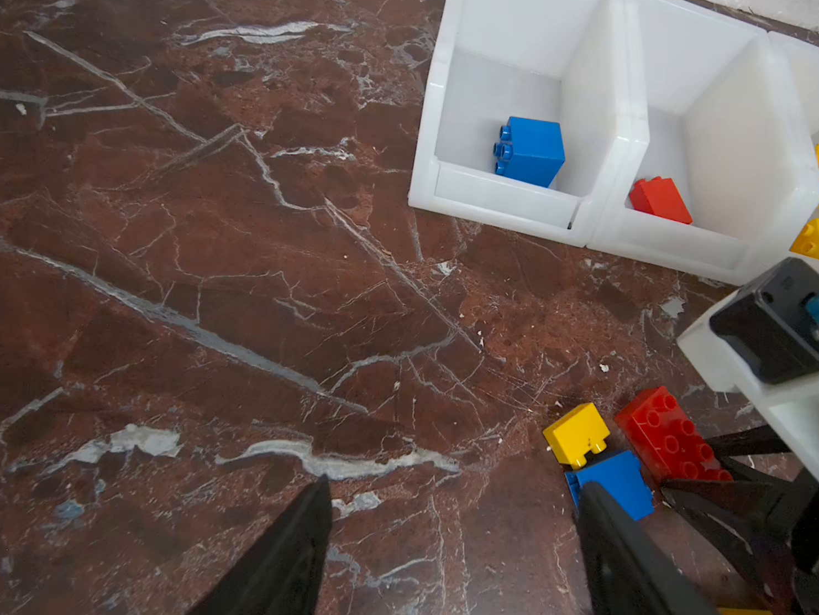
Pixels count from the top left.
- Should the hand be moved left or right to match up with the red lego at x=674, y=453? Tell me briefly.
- For the red lego at x=674, y=453, it's right.
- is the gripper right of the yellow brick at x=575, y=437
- No
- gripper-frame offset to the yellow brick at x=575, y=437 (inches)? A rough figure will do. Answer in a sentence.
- It's 3 inches right, 3 inches down and 4 inches forward in the gripper's frame.
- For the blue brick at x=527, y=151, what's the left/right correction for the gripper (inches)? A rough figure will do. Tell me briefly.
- Roughly 2 inches right.
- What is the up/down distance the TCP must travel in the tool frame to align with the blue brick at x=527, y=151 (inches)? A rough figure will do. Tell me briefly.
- Jog 2 inches up.
